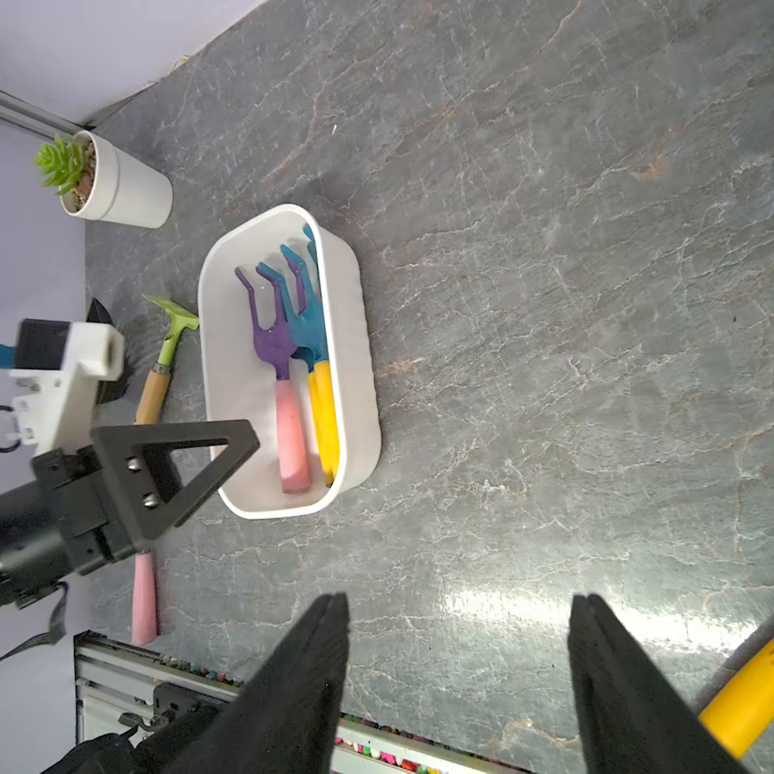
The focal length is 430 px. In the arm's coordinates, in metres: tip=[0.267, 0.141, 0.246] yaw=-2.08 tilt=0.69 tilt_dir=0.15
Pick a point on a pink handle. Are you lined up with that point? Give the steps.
Pink handle: pixel (293, 458)
Spot straight below the gripper: (606, 476)
Offset right in the image ≈ -0.274 m
Offset up in the image ≈ 0.000 m
Image right, in the arm's axes = (cos(yaw), sin(yaw)) = (cos(-2.08), sin(-2.08)) = (-0.487, -0.873)
Image up, in the arm's axes = (-sin(yaw), cos(yaw)) = (0.873, -0.487)
Move = offset right × image right + offset up × image up = -0.274 × (-0.487, -0.873) + 0.000 × (0.873, -0.487) = (0.133, 0.239) m
Goal = tip + move = (0.267, 0.141) + (0.133, 0.239) = (0.400, 0.380) m
Length of the move = √(0.133² + 0.239²) = 0.274 m
Lined up (within 0.02 m)? 0.274 ≥ 0.02, so no
